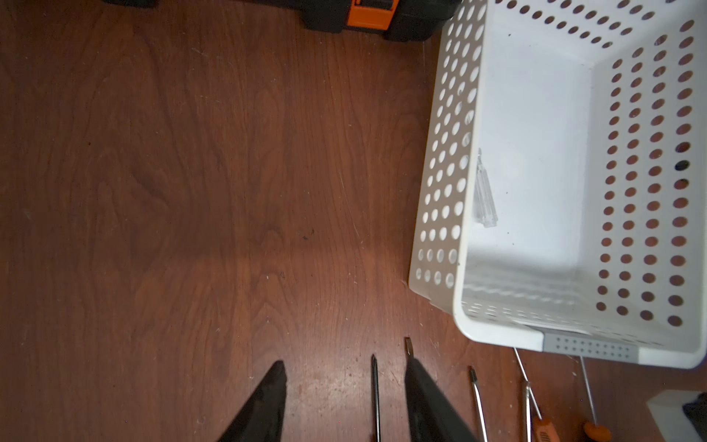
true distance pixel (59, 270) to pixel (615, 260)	46.4 cm
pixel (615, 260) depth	23.3 cm
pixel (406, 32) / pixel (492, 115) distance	11.6 cm
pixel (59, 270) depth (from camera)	17.8 cm
